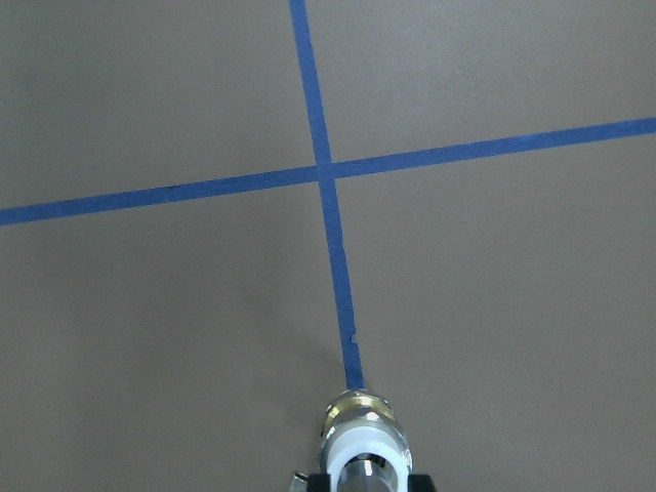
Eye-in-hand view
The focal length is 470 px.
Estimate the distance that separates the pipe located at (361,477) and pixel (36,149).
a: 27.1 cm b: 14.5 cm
a
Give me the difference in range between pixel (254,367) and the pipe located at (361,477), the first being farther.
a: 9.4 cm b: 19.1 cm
a
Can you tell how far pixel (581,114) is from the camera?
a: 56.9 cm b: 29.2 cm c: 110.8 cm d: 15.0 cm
b
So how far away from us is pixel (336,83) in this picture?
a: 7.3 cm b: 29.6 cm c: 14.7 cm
b
